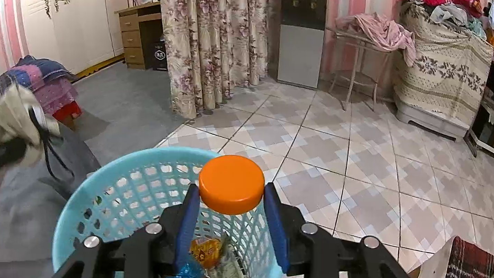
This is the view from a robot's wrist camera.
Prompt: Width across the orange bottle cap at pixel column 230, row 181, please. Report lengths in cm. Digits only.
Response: 3.7

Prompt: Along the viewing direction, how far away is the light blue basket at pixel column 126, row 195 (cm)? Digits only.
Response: 28.1

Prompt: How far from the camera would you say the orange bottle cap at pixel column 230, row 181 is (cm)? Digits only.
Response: 11.9

